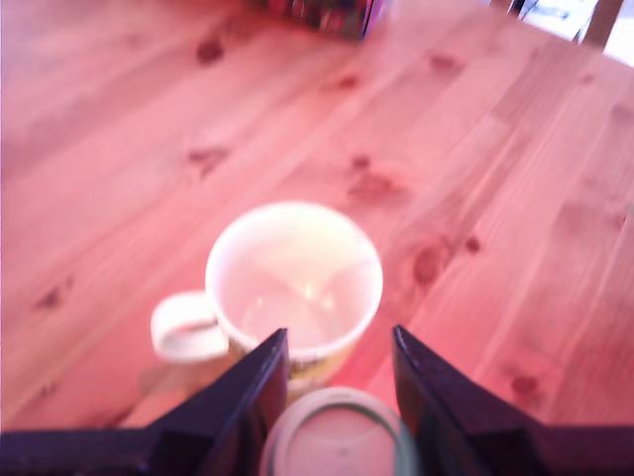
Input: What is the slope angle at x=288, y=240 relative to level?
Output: 83 degrees
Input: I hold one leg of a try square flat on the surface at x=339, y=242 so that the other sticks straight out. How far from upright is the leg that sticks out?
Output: 79 degrees
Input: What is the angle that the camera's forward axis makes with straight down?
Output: 36 degrees
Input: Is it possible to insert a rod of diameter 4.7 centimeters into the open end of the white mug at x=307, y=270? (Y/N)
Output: Y
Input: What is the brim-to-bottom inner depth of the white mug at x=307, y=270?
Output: 7.5 centimeters
